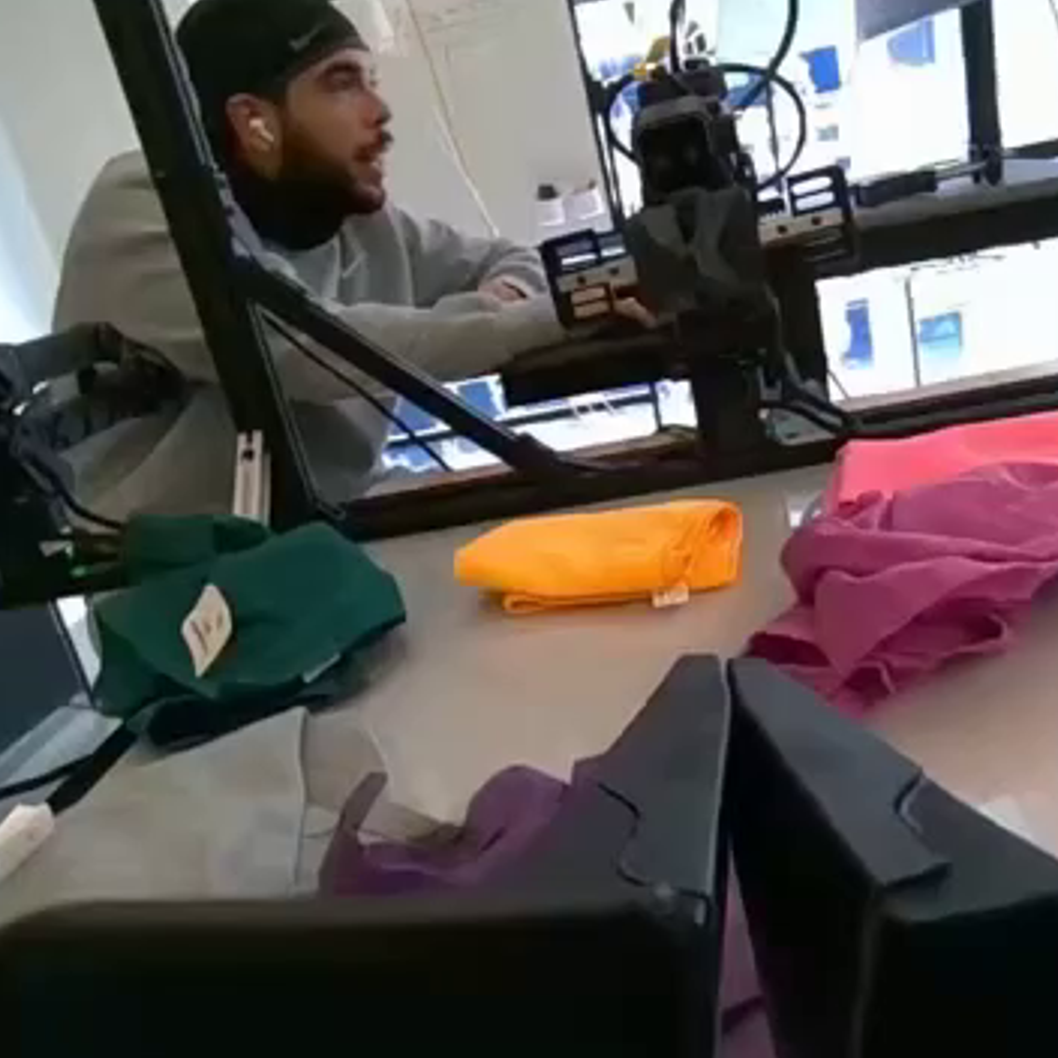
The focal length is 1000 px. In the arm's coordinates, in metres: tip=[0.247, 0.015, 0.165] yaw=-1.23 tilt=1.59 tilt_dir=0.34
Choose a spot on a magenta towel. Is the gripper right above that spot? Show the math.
Magenta towel: pixel (918, 569)
Spot straight below the gripper: below the image
Gap right in the image: about 0.090 m
Gap up in the image: about 0.313 m
Image right, in the arm's axes = (cos(yaw), sin(yaw)) = (cos(-1.23), sin(-1.23)) = (0.334, -0.942)
Image up, in the arm's axes = (-sin(yaw), cos(yaw)) = (0.942, 0.334)
Move = gap right * image right + gap up * image up = 0.090 * (0.334, -0.942) + 0.313 * (0.942, 0.334) = (0.325, 0.020) m
New position = tip + move = (0.247, 0.015) + (0.325, 0.020) = (0.572, 0.035) m
Length of the move = sqrt(0.325^2 + 0.020^2) = 0.326 m
Lined up (within 0.02 m)? 0.326 >= 0.02, so no
